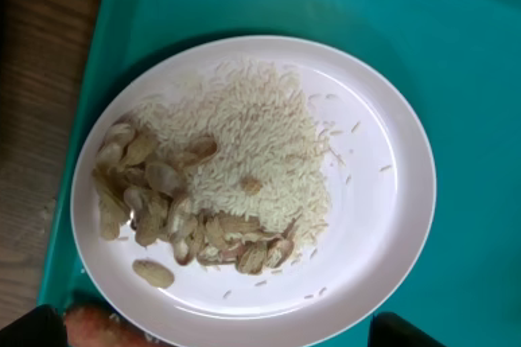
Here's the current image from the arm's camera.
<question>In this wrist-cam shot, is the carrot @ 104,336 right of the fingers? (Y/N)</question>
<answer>N</answer>
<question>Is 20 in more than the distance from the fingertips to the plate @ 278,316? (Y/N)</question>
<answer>Y</answer>
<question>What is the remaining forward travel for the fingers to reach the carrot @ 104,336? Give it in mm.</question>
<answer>119</answer>
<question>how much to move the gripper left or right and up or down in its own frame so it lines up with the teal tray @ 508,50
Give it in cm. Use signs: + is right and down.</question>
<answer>[14.5, -3.3]</answer>
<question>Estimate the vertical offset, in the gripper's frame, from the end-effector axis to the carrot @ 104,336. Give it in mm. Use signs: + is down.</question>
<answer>128</answer>
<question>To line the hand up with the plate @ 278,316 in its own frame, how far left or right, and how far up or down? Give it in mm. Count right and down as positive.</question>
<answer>[37, 126]</answer>
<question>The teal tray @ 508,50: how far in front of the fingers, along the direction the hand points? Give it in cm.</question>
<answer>15.1</answer>
